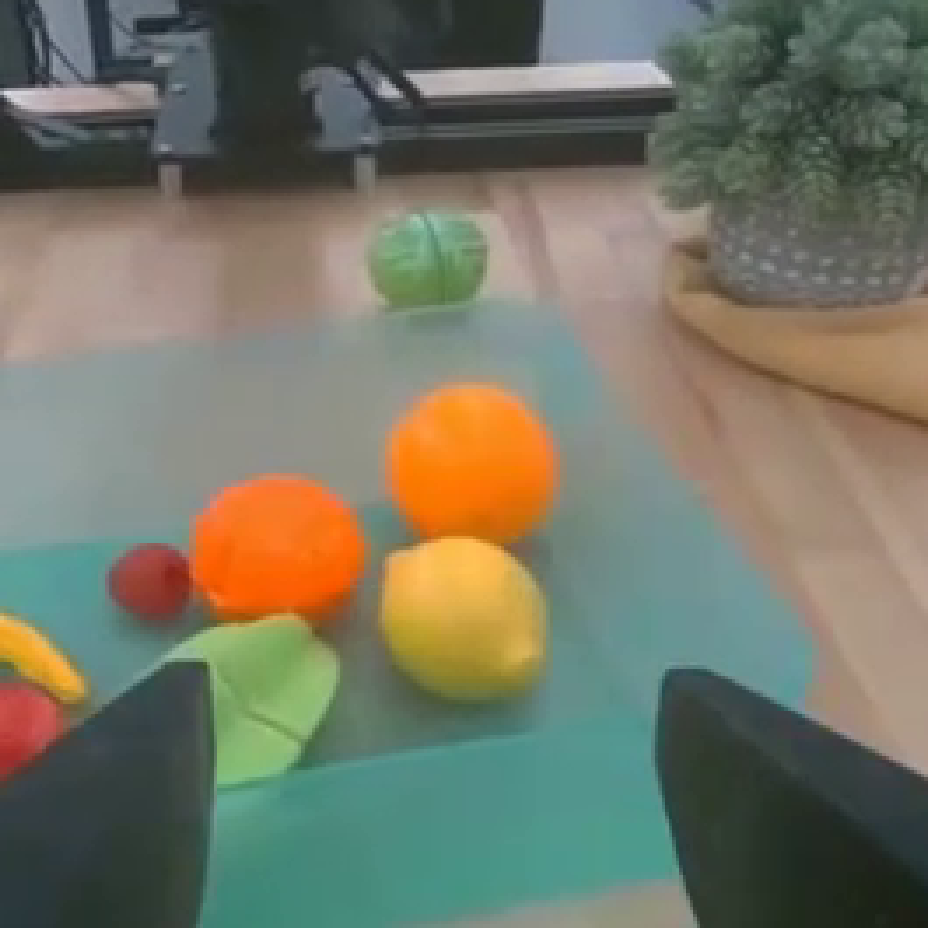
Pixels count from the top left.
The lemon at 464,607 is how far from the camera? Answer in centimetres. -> 29.8
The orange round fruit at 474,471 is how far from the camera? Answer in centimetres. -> 34.2
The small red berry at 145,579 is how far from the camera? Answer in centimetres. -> 34.5
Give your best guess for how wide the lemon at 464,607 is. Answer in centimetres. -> 4.4
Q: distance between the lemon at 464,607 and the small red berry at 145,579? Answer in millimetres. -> 103
